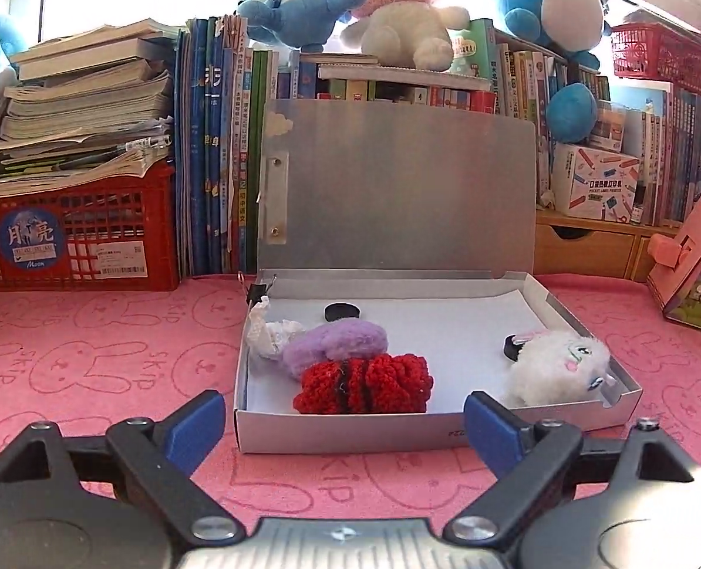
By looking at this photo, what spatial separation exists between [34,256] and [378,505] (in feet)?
1.550

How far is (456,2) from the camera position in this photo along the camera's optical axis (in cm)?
51.2

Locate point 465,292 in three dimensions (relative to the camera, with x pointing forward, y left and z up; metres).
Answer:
(0.477, -0.128, -0.008)

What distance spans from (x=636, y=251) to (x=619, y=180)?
0.370ft

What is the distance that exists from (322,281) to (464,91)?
286 mm

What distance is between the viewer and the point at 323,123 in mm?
458

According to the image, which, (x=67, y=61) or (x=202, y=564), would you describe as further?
(x=67, y=61)

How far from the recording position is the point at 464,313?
44.5 centimetres

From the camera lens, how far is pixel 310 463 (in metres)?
0.255

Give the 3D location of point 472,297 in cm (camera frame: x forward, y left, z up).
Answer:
(48.0, -13.6, -1.4)

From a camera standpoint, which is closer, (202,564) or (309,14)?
(202,564)

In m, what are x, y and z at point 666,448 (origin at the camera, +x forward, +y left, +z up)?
(0.076, -0.073, -0.037)

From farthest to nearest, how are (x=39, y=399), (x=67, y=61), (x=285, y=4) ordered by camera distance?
(x=285, y=4)
(x=67, y=61)
(x=39, y=399)

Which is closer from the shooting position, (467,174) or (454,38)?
(467,174)

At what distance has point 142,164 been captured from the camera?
338mm

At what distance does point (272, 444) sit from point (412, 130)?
366 mm

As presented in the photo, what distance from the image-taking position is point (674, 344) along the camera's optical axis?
417 millimetres

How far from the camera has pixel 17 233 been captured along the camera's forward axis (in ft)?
1.360

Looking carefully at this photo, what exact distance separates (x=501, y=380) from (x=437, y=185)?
0.236 meters

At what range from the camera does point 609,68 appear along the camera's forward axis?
23.78 inches

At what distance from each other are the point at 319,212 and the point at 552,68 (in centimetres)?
38.8

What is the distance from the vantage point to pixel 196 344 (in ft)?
1.210

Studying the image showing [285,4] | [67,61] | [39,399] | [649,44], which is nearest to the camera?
[39,399]
